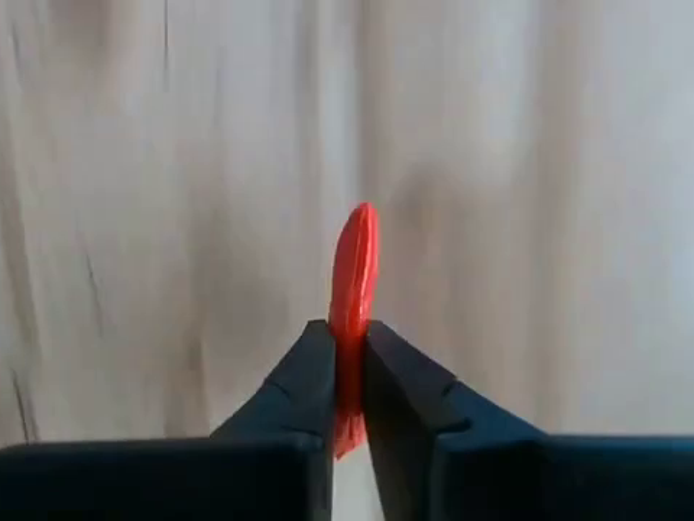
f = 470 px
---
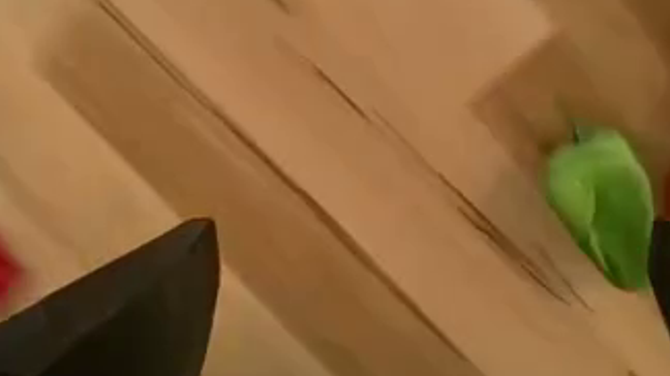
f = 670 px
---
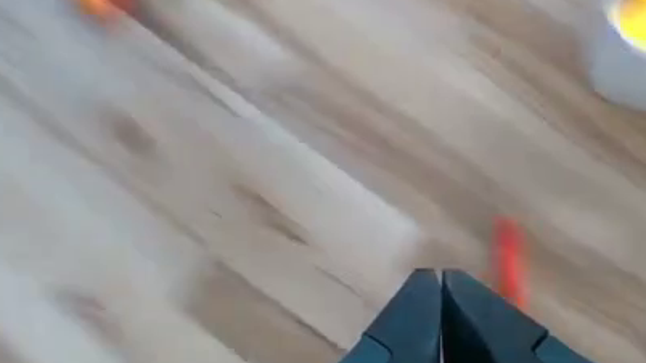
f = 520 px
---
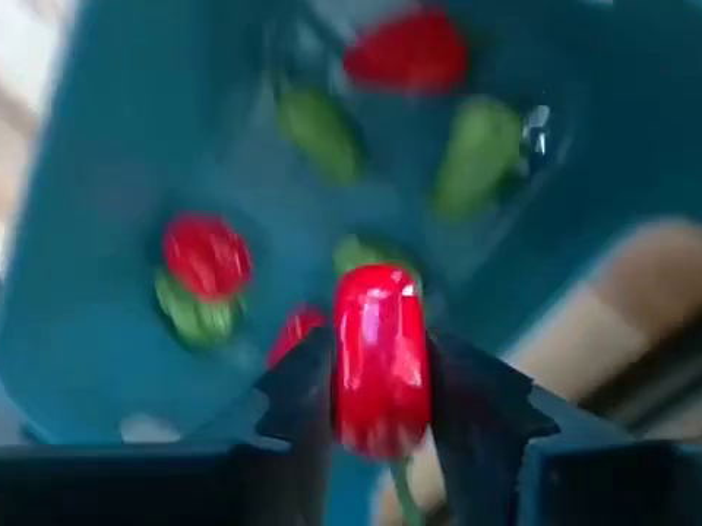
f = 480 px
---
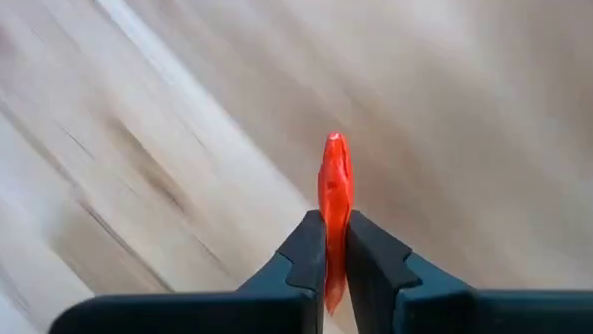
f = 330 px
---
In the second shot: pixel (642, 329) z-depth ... 18.9 centimeters.
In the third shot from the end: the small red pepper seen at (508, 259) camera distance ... 30.3 centimeters.
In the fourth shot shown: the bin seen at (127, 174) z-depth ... 16.3 centimeters.
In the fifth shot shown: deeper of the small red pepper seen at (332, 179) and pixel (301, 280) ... The small red pepper seen at (332, 179).
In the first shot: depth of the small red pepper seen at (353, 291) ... 10.4 centimeters.
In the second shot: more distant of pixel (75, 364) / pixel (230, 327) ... Pixel (230, 327).
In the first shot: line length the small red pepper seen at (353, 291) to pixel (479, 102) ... 6.1 centimeters.
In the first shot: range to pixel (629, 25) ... 12.4 centimeters.
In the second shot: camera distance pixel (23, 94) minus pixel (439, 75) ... 5.1 centimeters.
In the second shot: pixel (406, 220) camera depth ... 20.0 centimeters.
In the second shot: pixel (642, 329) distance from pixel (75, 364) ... 16.7 centimeters.
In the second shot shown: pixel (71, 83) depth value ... 22.1 centimeters.
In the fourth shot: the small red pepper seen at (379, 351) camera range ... 9.1 centimeters.
